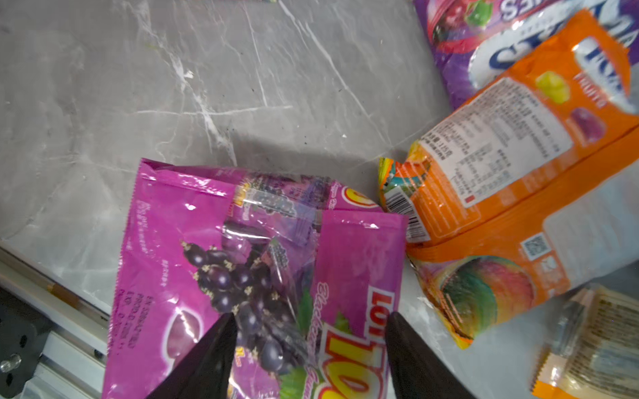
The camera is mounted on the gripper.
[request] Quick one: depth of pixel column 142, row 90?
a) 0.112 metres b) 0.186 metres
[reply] b
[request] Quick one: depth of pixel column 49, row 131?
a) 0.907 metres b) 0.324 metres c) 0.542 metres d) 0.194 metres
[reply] d
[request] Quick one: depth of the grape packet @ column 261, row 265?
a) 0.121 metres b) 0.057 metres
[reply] a
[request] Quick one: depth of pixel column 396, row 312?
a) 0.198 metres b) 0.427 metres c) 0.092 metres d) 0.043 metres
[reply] c
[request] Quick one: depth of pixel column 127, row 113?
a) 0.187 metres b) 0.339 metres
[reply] a
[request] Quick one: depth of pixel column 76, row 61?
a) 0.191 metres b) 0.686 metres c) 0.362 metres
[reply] a
